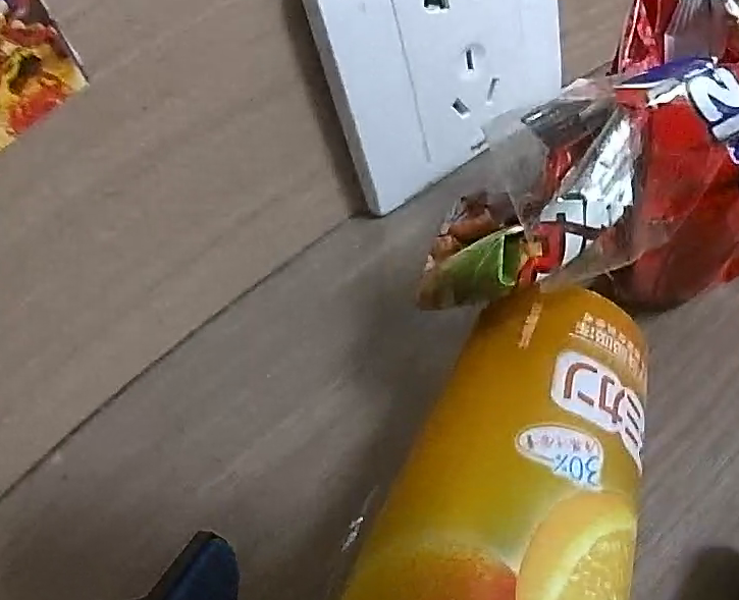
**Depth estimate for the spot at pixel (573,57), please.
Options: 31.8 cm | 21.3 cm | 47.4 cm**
21.3 cm

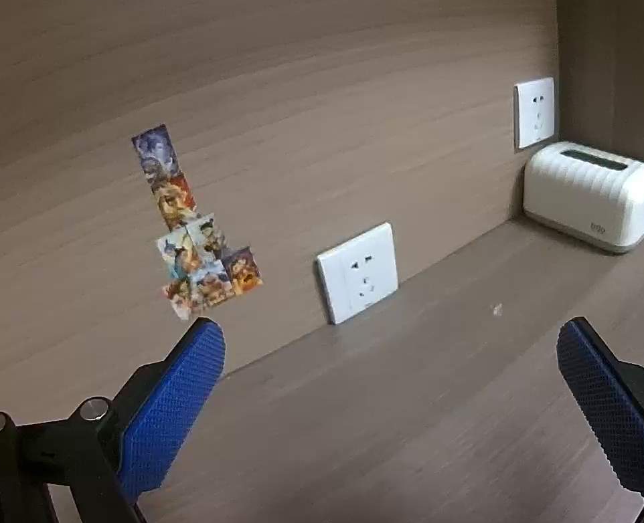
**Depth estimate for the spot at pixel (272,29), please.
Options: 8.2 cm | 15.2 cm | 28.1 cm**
28.1 cm

